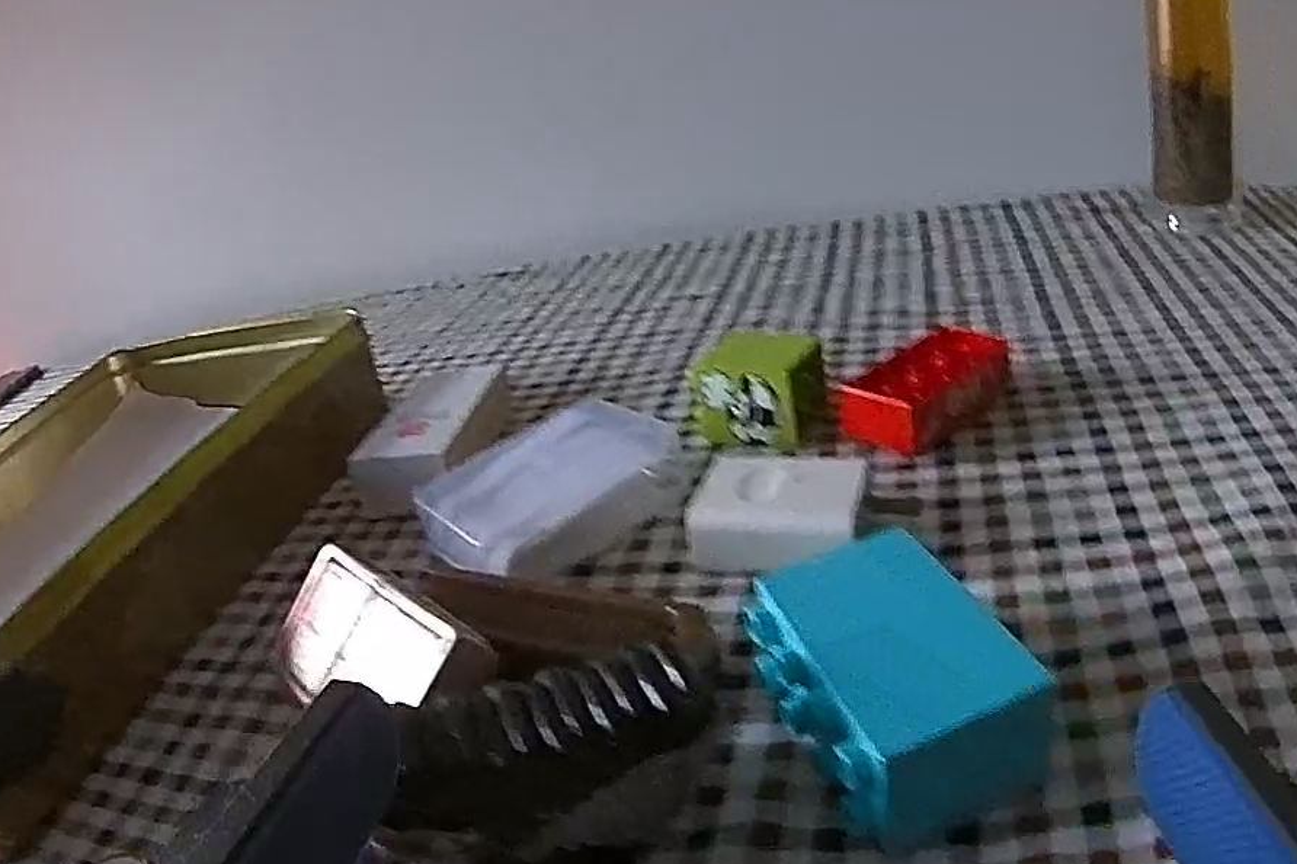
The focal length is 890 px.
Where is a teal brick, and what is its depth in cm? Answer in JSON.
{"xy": [900, 687], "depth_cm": 16.4}
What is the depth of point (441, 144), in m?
0.576
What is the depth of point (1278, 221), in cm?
48.6
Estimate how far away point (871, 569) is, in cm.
19.7
